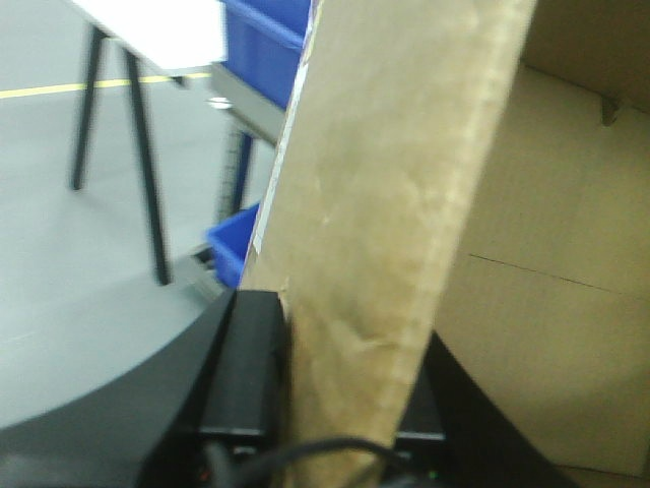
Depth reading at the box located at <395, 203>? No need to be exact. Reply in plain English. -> The z-distance from the camera to the box located at <395, 203> is 7 cm.
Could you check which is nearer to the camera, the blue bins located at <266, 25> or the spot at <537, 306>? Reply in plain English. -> Of the spot at <537, 306> and the blue bins located at <266, 25>, the one nearer the lens is the spot at <537, 306>.
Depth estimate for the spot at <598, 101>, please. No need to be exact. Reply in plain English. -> The distance from the camera to the spot at <598, 101> is 34 cm.
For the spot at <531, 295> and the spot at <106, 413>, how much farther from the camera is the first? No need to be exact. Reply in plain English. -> Measured from the camera, the spot at <531, 295> sits behind the spot at <106, 413> by 29 cm.
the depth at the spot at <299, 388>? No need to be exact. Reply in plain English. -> The range from the camera to the spot at <299, 388> is 9 cm.
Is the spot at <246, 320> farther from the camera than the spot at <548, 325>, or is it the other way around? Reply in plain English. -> Comparing the spot at <548, 325> and the spot at <246, 320>, the more distant object is the spot at <548, 325>.
